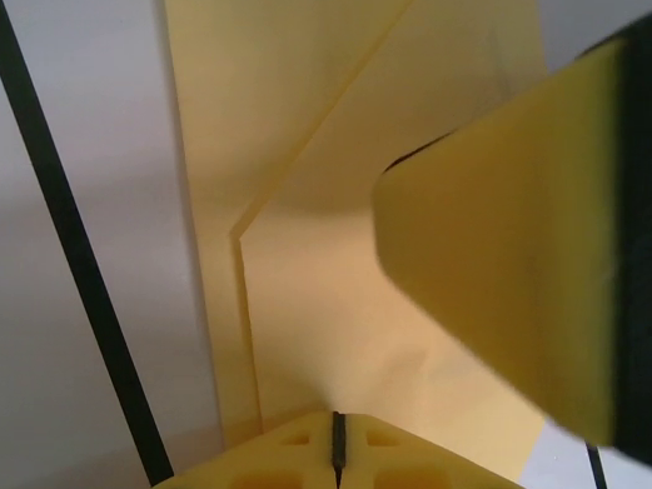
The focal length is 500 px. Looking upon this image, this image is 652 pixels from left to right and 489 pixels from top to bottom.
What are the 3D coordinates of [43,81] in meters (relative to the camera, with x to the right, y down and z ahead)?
(-0.044, -0.025, 0.077)

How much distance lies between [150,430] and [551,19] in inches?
5.28

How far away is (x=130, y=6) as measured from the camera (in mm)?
84

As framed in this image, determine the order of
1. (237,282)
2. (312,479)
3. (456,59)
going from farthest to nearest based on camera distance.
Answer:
(456,59)
(237,282)
(312,479)

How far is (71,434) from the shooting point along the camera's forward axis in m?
0.076

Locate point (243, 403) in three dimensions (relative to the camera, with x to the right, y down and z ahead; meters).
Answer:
(-0.015, 0.029, 0.089)

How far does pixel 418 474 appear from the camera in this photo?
70mm

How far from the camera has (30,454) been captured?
7.4cm

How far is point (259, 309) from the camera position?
0.298 ft

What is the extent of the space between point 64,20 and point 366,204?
0.061 m

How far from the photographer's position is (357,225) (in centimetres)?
10.1

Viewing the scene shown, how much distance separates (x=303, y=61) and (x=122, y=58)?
3.3 centimetres

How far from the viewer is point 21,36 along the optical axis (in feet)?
0.251

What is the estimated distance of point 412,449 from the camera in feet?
0.245

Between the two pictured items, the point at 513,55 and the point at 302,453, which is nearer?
the point at 302,453

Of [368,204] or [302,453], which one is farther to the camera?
[368,204]

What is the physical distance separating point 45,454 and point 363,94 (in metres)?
0.086

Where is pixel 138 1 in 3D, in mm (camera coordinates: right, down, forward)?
(-32, -41, 84)

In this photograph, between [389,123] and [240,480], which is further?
[389,123]

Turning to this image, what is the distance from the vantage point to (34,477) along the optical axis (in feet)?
0.242

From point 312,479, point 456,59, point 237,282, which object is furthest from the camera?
point 456,59

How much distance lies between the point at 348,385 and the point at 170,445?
0.035 m
